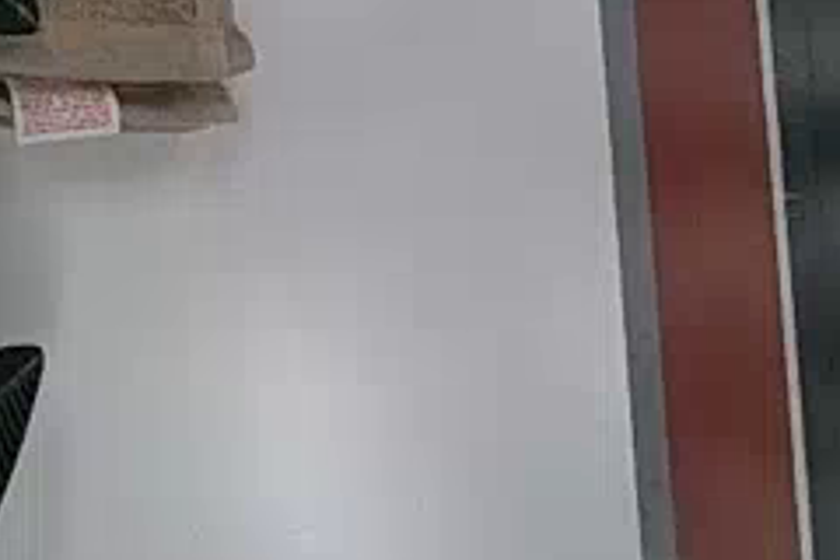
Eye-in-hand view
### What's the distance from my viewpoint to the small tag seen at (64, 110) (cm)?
About 21.8cm from the camera.

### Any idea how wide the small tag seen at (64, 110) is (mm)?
17mm

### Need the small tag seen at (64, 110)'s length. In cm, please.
Best guess, 2.9cm.

